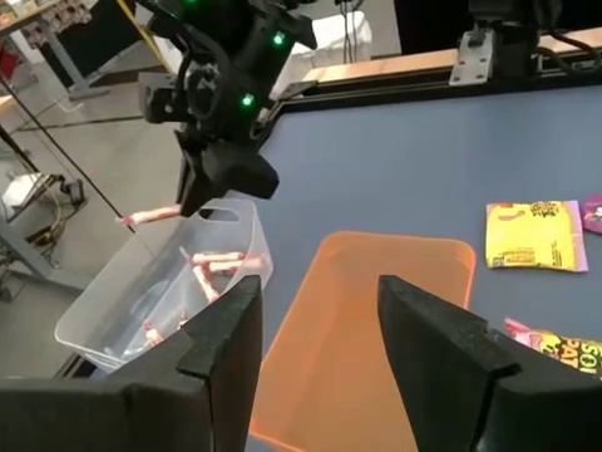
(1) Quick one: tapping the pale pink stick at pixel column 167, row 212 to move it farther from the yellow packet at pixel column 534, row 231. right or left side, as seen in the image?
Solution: right
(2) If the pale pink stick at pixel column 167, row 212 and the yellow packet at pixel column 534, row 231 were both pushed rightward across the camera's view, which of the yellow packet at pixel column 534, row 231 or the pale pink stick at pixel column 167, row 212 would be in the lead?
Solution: the yellow packet
